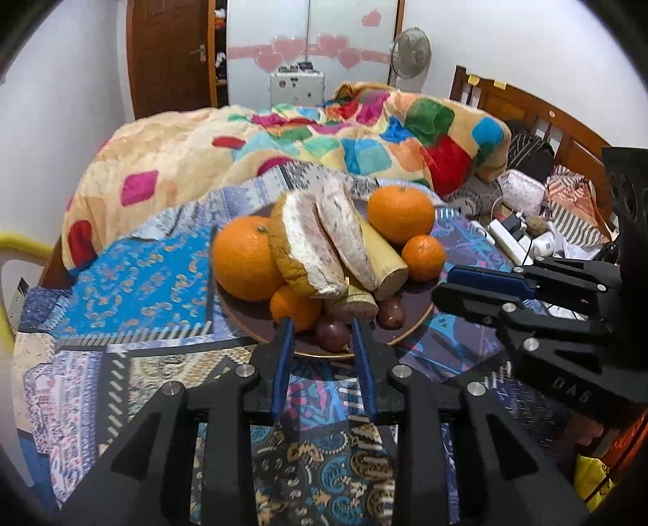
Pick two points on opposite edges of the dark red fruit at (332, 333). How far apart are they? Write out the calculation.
True size ~ 2.1 cm
Endpoints: (324, 349), (340, 320)
Size in the image = sqrt((340 - 324)**2 + (349 - 320)**2) = 33 px
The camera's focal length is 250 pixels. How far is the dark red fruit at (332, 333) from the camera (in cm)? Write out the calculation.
Distance from the camera = focal length * true size / size in the image = 250 * 2.1 / 33 = 15.9 cm
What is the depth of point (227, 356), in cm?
16.0
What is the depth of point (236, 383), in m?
0.07
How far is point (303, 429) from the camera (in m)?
0.13
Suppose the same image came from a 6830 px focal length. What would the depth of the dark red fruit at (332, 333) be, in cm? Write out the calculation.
Distance from the camera = focal length * true size / size in the image = 6830 * 2.1 / 33 = 434.6 cm
